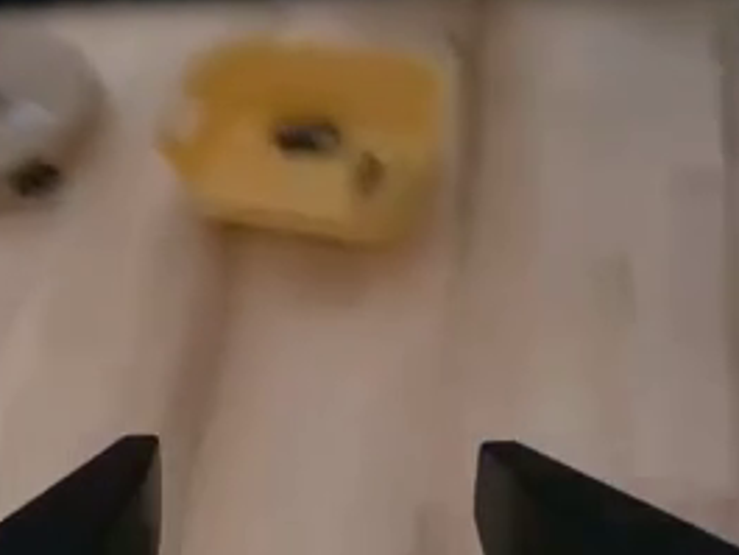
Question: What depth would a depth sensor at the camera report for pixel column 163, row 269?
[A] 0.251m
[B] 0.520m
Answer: B

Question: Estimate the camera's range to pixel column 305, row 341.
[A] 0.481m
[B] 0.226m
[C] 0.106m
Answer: A

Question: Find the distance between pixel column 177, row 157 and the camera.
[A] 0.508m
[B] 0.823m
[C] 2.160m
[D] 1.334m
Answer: A

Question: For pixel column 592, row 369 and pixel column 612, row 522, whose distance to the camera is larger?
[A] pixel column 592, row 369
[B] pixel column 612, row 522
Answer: A

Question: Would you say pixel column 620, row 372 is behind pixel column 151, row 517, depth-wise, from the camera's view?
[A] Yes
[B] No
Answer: A

